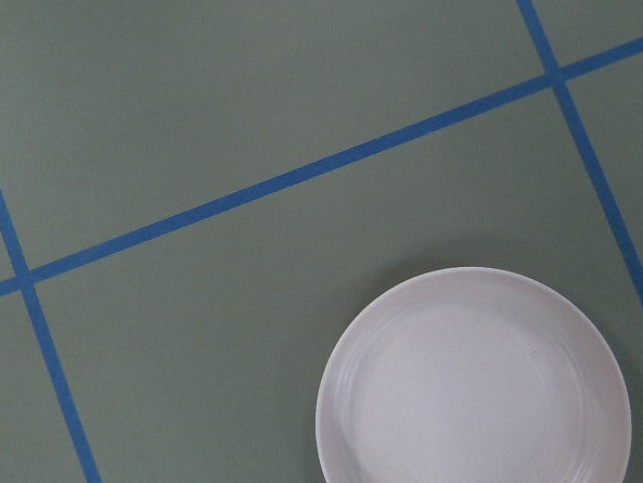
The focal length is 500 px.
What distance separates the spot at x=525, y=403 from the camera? 34 centimetres
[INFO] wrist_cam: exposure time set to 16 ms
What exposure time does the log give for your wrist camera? 16 ms
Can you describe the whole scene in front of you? I'm looking down at a flat grey-green surface crossed by blue lines that form a large grid. A round, pale pinkish dish sits at the lower right, partly cut off by the bottom of the view. Nothing is on the dish.
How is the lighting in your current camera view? The lighting is soft and rather dim, with only a faint shadow.
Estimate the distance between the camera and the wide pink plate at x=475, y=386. 34 centimetres
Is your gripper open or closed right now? I can't tell, because no part of my gripper is visible in this view.
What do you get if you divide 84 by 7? 84 divided by 7 is 12.
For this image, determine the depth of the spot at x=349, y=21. 36 centimetres
